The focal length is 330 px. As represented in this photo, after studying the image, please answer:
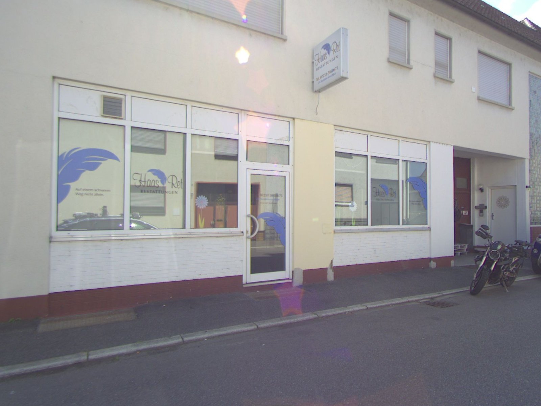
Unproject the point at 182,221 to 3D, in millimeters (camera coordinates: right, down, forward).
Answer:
(-1501, 298, 5776)

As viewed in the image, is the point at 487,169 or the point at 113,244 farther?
the point at 487,169

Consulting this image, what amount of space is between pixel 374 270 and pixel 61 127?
22.3 ft

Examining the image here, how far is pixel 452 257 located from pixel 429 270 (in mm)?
2949

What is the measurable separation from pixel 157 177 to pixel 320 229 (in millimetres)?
3427

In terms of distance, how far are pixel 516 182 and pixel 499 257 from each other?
654 centimetres

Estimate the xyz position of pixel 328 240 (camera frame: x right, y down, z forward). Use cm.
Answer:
(128, 79, 722)

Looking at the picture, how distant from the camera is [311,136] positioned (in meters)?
7.06

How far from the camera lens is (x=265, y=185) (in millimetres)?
12386

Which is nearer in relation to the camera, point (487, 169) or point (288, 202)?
point (288, 202)

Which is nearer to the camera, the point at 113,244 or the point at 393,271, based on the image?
the point at 113,244

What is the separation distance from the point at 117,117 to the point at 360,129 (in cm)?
510

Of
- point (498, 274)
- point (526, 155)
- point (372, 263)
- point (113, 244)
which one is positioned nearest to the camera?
point (113, 244)

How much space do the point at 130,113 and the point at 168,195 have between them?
1404mm

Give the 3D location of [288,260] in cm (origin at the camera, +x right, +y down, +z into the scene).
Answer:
(38, 111, 675)

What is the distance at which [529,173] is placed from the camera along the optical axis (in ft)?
37.7

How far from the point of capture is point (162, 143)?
573cm

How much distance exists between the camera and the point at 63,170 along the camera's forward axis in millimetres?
5042

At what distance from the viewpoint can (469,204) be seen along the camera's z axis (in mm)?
12621

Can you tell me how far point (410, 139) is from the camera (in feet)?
28.2

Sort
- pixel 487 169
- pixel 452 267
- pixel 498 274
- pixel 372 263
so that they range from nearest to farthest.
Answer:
pixel 498 274
pixel 372 263
pixel 452 267
pixel 487 169

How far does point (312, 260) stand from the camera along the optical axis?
275 inches

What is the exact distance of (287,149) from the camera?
6.83m
